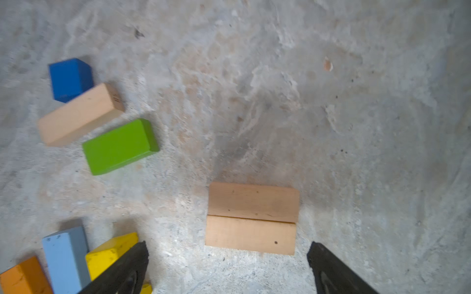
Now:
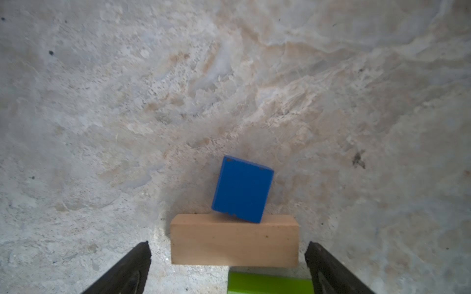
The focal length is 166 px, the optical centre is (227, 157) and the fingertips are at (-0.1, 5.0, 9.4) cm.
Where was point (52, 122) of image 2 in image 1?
out of view
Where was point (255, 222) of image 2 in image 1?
[80, 93]
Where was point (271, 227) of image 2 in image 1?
[90, 92]
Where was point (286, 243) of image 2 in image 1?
[101, 97]
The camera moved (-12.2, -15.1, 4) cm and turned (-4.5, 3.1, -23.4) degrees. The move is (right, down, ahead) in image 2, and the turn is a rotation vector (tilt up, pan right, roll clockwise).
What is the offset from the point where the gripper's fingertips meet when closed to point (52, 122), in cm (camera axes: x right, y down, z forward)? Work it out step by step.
In image 1: out of view, so can't triangulate
Depth ≈ 11.2 cm
Right of the camera = (x - centre x) × depth / focal length = (52 - 227) × 11.2 / 166 = -11.8 cm
Down from the camera = (y - centre y) × depth / focal length = (122 - 157) × 11.2 / 166 = -2.4 cm
From the fingertips = (right, down, depth) - fingertips = (-11.8, -2.4, 11.2) - (-0.1, 5.0, 9.4) = (-11.7, -7.4, 1.8) cm
If I closed now, would that point be between the fingertips? no
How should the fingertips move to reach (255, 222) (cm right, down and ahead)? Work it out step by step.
In image 1: (80, 93)
Lens distortion: small
Without the rotation = (80, 93) rotated by (4.5, -3.1, 23.4) degrees = (100, 13)
Parallax in y = 13 - 222 = -209 px
Pixels from centre = 13 - 157 = -144 px
Depth = (focal length × move down - pixels from centre × move ahead) / parallax = (166 × (-15.1) - (-144) × 4) / (-209) = (-2506.6 - (-576)) / (-209) = -1930.6 / (-209) = 9.2 cm
Right of the camera ≈ 1.6 cm
Down from the camera ≈ 3.4 cm
From the fingertips = (right, down, depth) - fingertips = (1.6, 3.4, 9.2) - (-0.1, 5.0, 9.4) = (1.7, -1.6, -0.2) cm
If I closed now, would that point be between the fingertips? maybe
